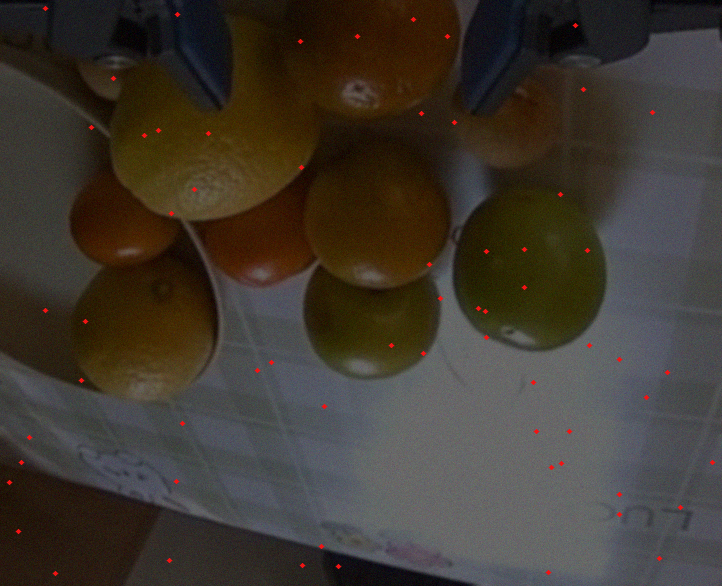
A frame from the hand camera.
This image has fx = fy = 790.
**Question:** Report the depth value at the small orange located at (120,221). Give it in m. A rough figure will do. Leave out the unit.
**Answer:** 0.26

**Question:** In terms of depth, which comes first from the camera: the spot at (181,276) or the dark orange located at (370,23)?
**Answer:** dark orange located at (370,23)

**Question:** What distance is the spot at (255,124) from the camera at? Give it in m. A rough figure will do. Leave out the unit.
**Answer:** 0.19

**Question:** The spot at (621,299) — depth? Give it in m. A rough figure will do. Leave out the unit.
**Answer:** 0.25

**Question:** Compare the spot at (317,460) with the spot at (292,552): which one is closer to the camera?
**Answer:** spot at (317,460)

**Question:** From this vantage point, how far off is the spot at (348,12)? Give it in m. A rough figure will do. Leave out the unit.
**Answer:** 0.17

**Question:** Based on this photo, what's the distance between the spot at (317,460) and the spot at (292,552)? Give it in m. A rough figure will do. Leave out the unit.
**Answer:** 1.10

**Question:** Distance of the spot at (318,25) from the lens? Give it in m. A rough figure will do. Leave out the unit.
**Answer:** 0.18

